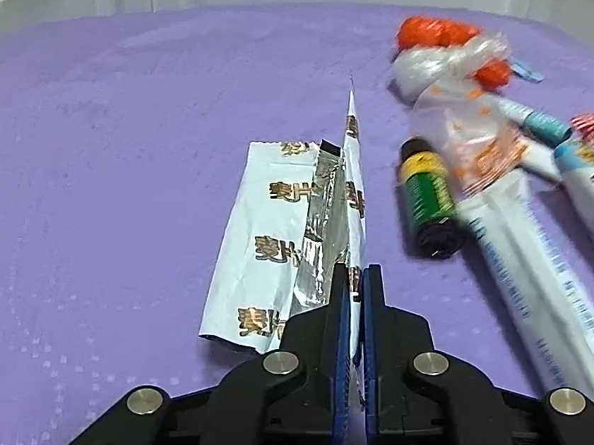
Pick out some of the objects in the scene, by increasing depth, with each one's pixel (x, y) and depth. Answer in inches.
1. green bottle: [436, 233]; 7.2 in
2. clear plastic bag: [478, 144]; 8.9 in
3. clear plastic bag: [415, 69]; 11.3 in
4. orange plastic bag: [415, 31]; 13.2 in

